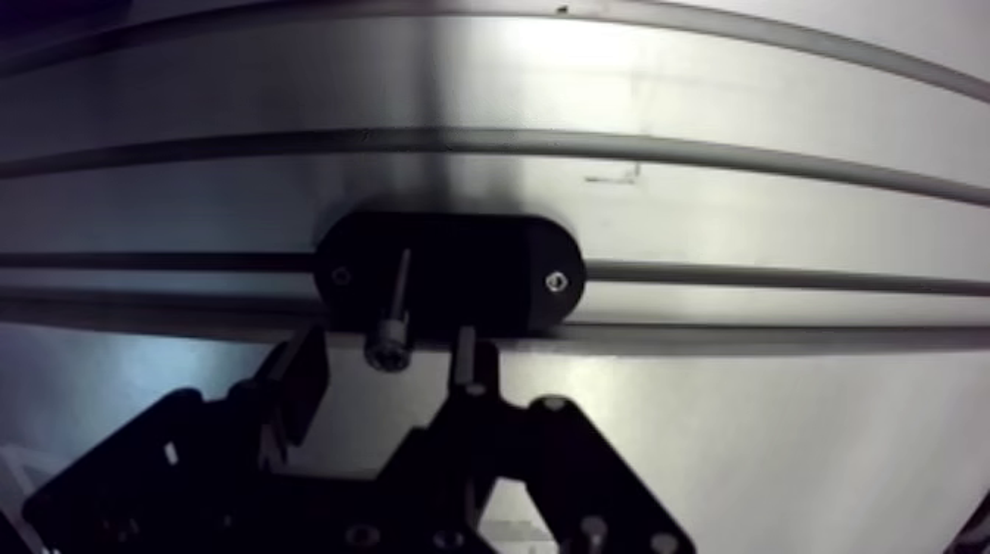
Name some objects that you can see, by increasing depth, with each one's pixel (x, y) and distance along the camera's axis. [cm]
metal bolt: [386, 349], 17.6 cm
metal bolt: [556, 282], 21.1 cm
metal bolt: [341, 276], 21.1 cm

